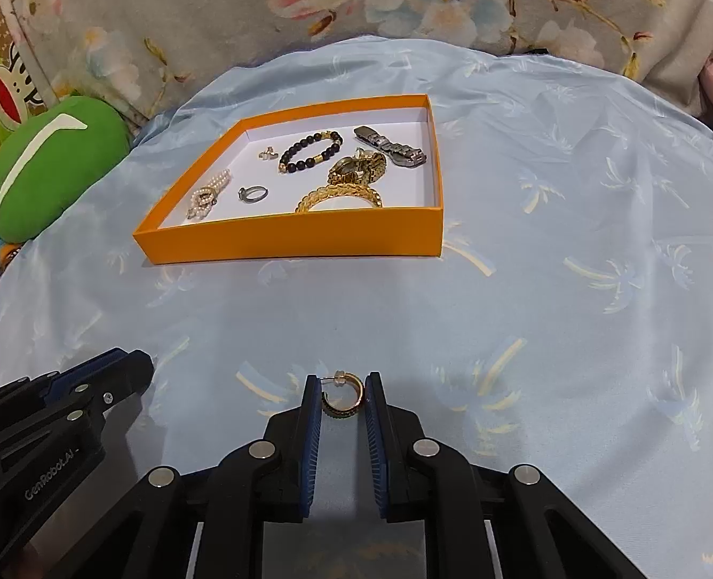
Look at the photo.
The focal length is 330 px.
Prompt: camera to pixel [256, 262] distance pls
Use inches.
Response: About 7.6in.

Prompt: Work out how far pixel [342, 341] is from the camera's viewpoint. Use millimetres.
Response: About 148mm.

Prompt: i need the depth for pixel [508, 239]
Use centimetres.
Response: About 17.6cm.

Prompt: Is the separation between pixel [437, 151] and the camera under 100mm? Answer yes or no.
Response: No.

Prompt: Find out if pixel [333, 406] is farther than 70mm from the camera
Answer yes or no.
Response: Yes.

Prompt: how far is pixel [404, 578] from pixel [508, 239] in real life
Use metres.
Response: About 0.174m.

